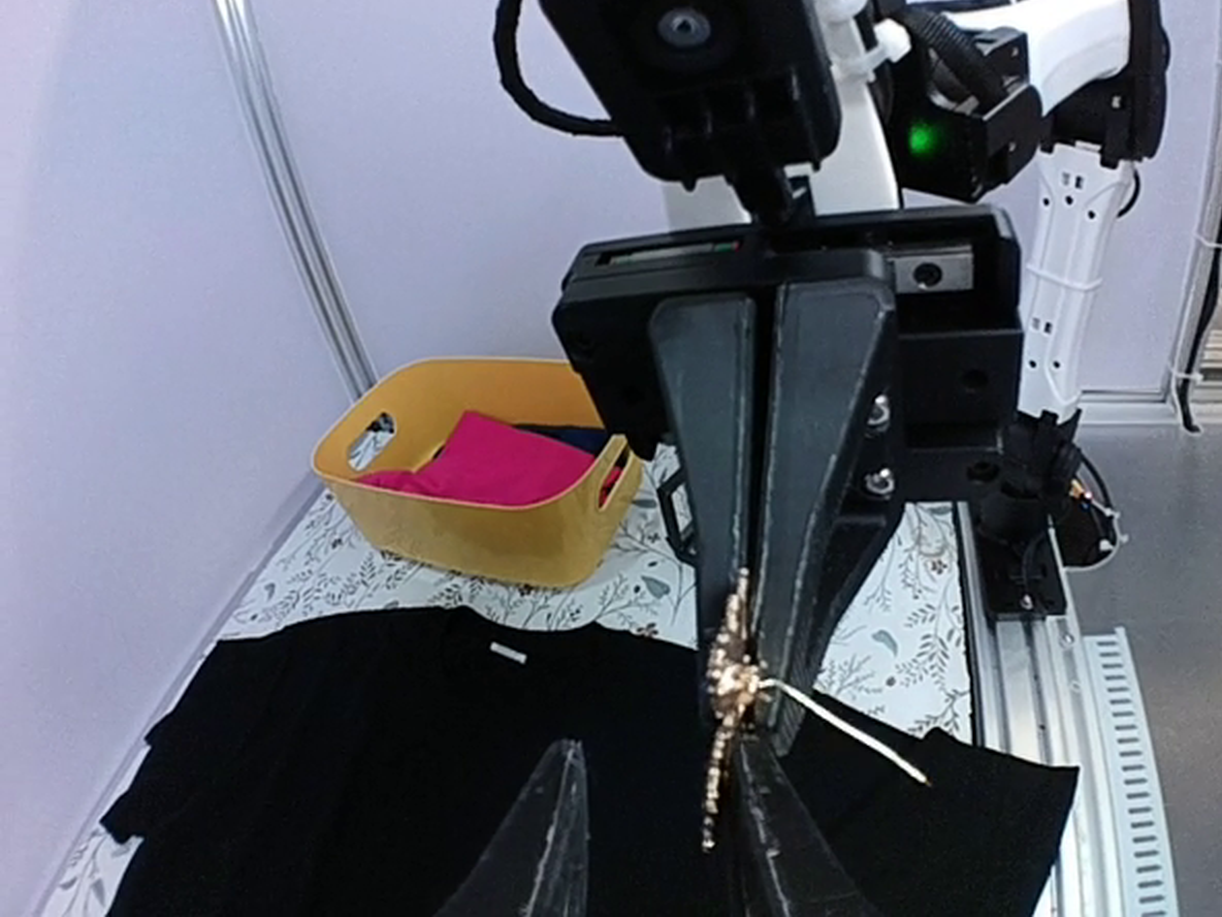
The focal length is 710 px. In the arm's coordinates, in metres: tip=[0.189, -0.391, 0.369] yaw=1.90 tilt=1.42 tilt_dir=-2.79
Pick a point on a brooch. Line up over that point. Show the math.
Brooch: pixel (725, 701)
Going straight down, the gripper lands: below the image
Error right in the image ≈ 0.011 m
Error up in the image ≈ 0.002 m
Image right, in the arm's axes = (cos(yaw), sin(yaw)) = (cos(1.90), sin(1.90)) = (-0.323, 0.946)
Image up, in the arm's axes = (-sin(yaw), cos(yaw)) = (-0.946, -0.323)
Move = error right × image right + error up × image up = 0.011 × (-0.323, 0.946) + 0.002 × (-0.946, -0.323) = (-0.005, 0.010) m
Target = tip + move = (0.189, -0.391) + (-0.005, 0.010) = (0.184, -0.381) m
Distance to move = √((-0.005)² + 0.010²) = 0.011 m
Lined up before moving (within 0.02 m)? 0.011 < 0.02, so yes
